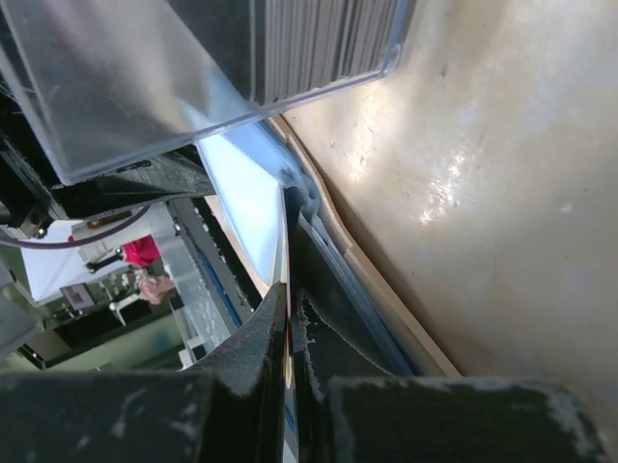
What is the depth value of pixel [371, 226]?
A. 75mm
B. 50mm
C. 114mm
C
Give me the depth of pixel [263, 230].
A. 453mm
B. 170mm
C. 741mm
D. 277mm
B
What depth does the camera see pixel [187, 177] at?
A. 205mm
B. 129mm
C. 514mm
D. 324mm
A
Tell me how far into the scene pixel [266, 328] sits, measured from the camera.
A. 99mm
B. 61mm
A
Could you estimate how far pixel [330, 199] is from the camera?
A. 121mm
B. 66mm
A
